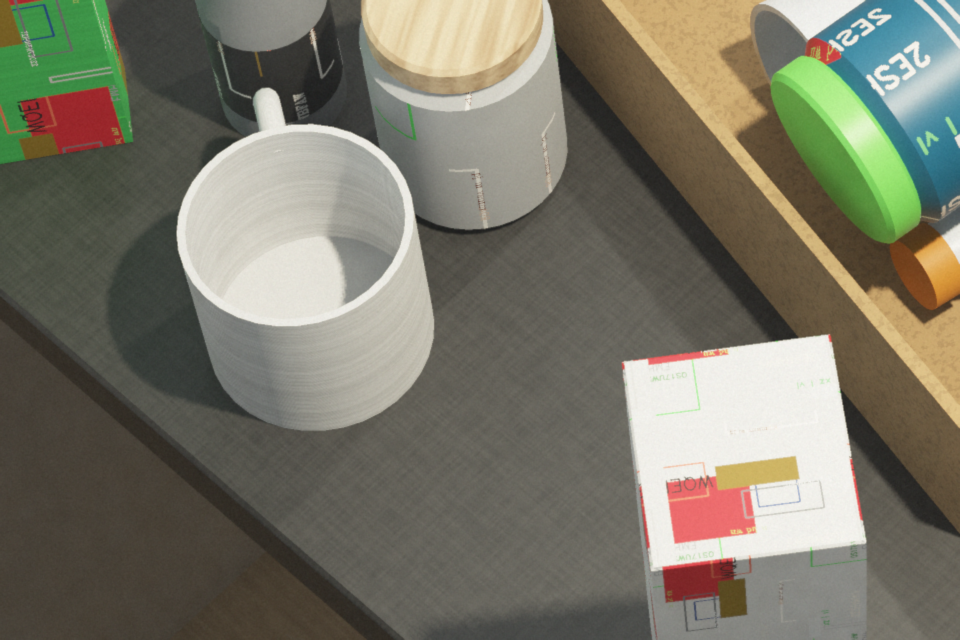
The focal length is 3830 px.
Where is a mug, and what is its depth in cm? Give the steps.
Position in the image: (302, 259)
Opposite edges: (269, 88), (333, 428)
Apparent span = √((333 - 269)² + (428 - 88)²) = 346 px
Actual span ≈ 13.0 cm
Depth = focal length × actual span / apparent span = 3830 × 13.0 / 346 = 143.9 cm
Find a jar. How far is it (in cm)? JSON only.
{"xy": [880, 112], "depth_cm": 135.1}
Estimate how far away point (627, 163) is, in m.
1.494
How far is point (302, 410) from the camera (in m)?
1.432
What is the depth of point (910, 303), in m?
1.447
